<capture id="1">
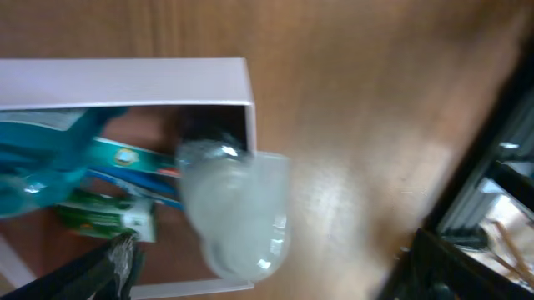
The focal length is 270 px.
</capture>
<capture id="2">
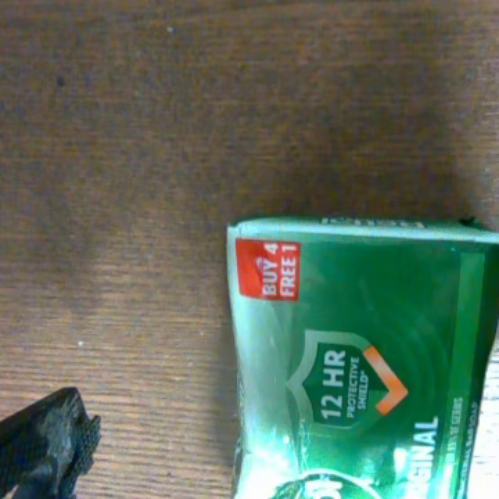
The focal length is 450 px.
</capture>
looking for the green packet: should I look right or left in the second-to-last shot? left
